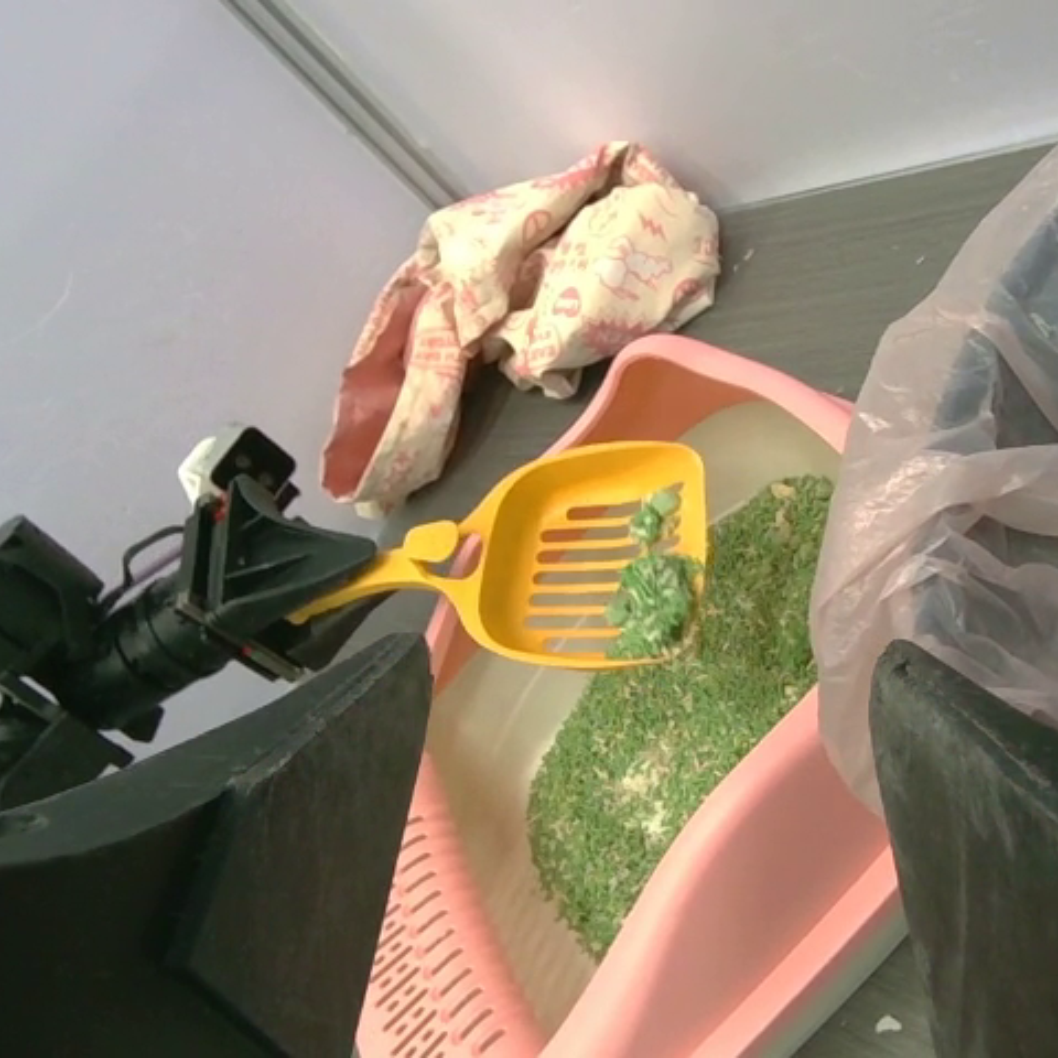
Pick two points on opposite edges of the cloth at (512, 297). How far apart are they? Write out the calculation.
True size ≈ 34.4 cm
Edge pixels: (336, 408), (684, 190)
Size in the image = √((684 - 336)² + (408 - 190)²) = 411 px
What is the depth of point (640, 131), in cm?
77.9
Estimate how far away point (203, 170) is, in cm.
81.0
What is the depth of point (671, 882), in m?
0.309
